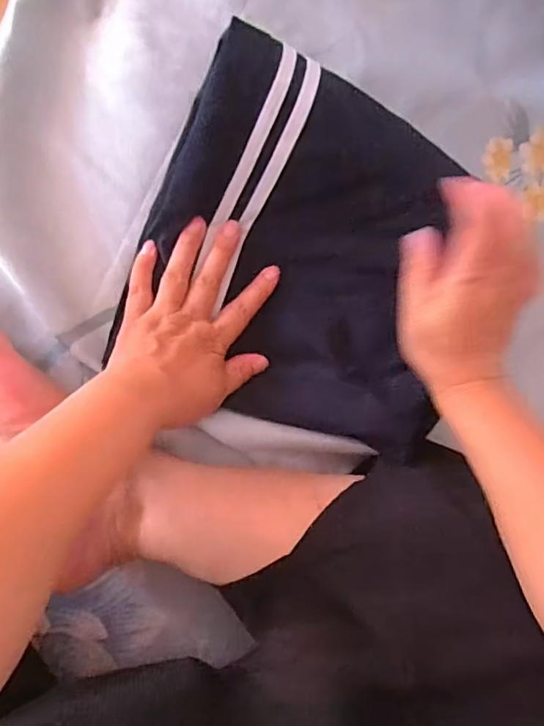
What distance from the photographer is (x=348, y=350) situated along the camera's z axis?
429 mm

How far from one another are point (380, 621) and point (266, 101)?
0.35 metres

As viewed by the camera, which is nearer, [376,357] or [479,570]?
[479,570]

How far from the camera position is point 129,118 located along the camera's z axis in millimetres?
406

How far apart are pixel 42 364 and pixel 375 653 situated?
12.15 inches

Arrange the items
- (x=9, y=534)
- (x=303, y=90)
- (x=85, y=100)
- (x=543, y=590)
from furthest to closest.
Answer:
(x=85, y=100) → (x=303, y=90) → (x=543, y=590) → (x=9, y=534)

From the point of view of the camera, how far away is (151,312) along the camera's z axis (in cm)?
39.6

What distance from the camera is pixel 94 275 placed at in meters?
0.41

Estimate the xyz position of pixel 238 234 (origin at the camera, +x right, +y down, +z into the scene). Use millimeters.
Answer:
(-25, -98, 414)

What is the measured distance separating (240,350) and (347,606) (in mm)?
200

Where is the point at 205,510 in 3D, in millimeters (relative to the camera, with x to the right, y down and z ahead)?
(-47, 104, 385)

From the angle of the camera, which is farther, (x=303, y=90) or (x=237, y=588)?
(x=237, y=588)

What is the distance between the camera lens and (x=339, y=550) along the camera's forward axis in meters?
0.36

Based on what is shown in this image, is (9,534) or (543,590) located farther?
(543,590)

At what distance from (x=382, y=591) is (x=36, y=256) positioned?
334 mm

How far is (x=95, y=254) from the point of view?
412mm

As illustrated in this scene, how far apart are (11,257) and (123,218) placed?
85 millimetres

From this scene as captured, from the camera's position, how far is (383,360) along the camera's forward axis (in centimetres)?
42.2

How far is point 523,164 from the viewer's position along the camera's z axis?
46.6 cm

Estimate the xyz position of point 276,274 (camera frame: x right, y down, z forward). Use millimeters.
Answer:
(3, -69, 426)

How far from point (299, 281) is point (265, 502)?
0.17m

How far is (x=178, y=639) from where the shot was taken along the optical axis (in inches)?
17.54

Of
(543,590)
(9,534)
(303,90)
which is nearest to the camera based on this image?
(9,534)
